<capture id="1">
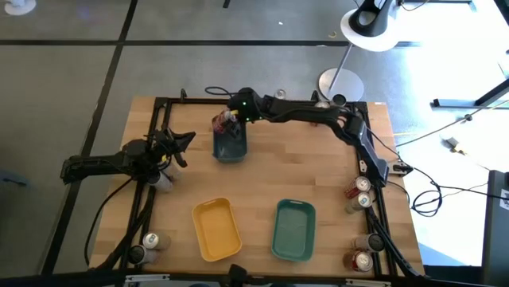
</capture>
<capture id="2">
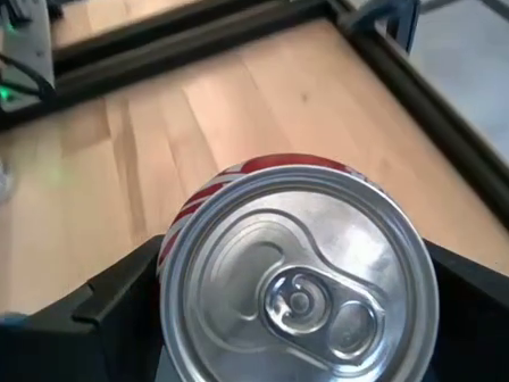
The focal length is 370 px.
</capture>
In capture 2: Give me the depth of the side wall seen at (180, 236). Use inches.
2.9 inches
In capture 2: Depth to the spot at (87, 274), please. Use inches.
10.6 inches
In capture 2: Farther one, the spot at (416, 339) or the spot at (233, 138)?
the spot at (233, 138)
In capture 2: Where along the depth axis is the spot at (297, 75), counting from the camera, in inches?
13.6 inches
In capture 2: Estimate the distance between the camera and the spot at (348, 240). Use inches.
2.8 inches
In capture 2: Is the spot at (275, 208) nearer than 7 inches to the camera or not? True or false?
true
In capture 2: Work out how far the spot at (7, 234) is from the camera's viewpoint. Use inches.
11.8 inches
